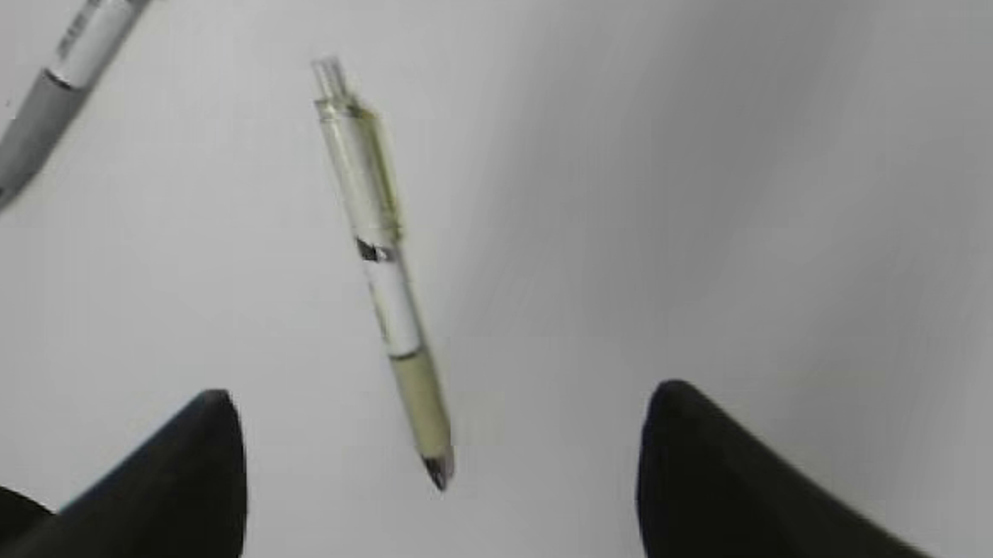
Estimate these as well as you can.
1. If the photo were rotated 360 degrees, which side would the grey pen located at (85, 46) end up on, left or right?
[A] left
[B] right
A
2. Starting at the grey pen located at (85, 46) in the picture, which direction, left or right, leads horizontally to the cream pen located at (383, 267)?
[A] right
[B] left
A
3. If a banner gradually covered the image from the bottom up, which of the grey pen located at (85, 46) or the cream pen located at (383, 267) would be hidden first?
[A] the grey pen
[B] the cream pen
B
